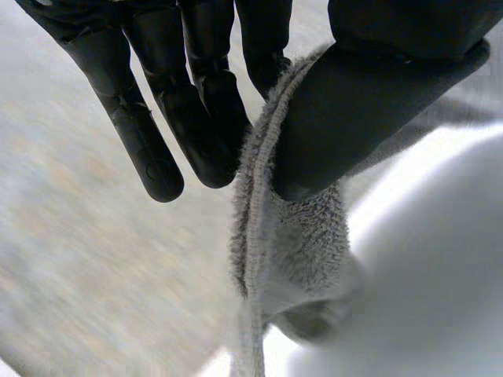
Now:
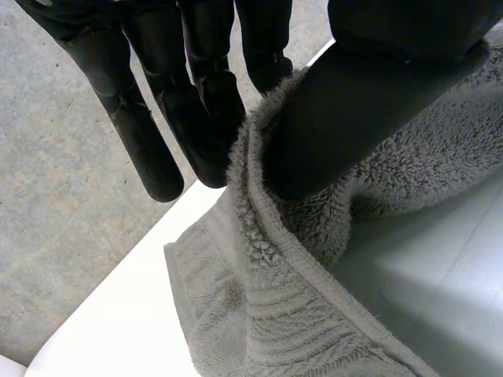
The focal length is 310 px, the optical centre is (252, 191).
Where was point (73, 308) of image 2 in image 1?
out of view
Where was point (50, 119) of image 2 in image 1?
[169, 213]
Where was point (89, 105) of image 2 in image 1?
[202, 199]
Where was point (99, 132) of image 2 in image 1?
[209, 224]
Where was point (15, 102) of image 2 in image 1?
[143, 198]
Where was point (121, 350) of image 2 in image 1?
out of view
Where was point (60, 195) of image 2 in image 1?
[171, 284]
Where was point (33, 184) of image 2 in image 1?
[149, 273]
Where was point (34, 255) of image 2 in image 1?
[142, 343]
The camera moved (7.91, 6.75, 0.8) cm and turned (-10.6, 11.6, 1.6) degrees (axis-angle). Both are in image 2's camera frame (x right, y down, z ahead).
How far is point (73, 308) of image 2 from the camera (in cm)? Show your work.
Match in image 1: out of view, so can't triangulate
Depth ≈ 57.6 cm
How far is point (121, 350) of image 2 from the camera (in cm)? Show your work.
Match in image 1: out of view, so can't triangulate
Depth ≈ 39.0 cm
